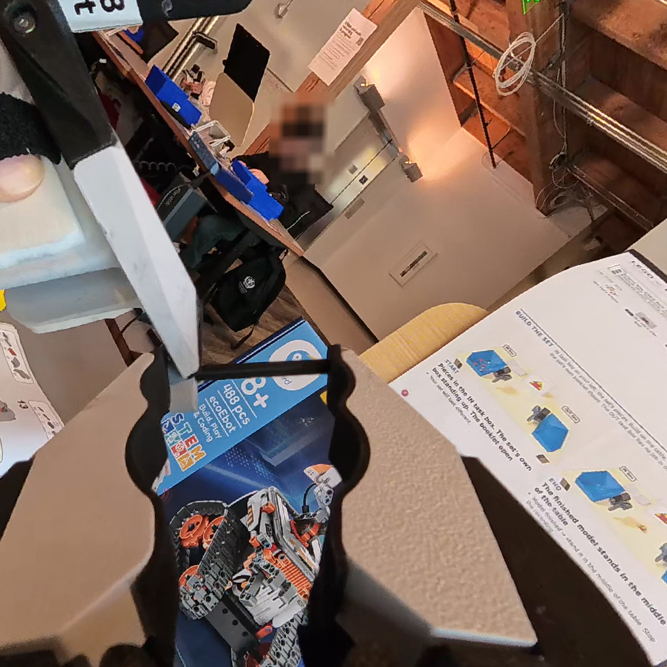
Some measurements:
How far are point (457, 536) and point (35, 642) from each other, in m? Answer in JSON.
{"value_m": 0.062}

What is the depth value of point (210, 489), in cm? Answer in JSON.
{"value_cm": 35.7}

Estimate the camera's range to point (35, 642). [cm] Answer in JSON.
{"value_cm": 5.1}

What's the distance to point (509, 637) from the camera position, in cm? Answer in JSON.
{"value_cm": 6.2}

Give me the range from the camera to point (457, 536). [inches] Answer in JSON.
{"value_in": 3.0}

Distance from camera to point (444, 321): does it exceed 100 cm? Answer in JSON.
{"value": false}

